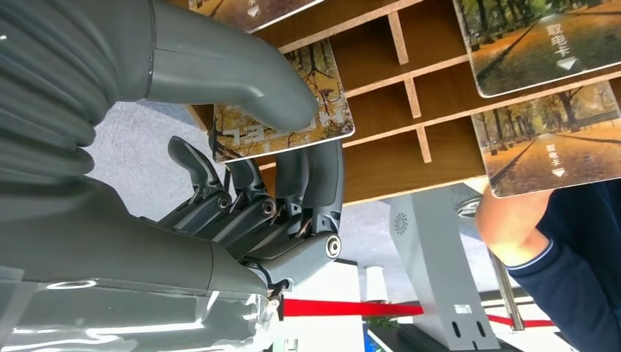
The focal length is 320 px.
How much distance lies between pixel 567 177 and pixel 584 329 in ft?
1.618

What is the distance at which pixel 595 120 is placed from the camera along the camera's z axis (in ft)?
0.371

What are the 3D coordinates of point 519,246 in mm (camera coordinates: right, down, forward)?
(301, 95, 448)

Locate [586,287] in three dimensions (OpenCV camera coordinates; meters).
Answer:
(0.398, 0.155, 0.449)

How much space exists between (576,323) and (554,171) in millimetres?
490

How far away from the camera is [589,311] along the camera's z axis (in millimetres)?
442

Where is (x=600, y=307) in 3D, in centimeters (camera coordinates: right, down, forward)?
(41.0, 18.0, 44.2)

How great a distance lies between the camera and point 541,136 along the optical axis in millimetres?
118

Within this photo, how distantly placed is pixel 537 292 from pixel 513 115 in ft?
1.547

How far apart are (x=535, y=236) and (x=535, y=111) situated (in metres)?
0.422

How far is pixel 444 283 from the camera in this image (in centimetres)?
91.6

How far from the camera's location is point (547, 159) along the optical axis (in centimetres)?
11.6

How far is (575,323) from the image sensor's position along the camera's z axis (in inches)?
17.63

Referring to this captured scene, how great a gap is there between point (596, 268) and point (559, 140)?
50.9 centimetres

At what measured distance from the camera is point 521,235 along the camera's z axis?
432 mm

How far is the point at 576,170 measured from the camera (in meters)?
0.113

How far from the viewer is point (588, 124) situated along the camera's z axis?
114 millimetres
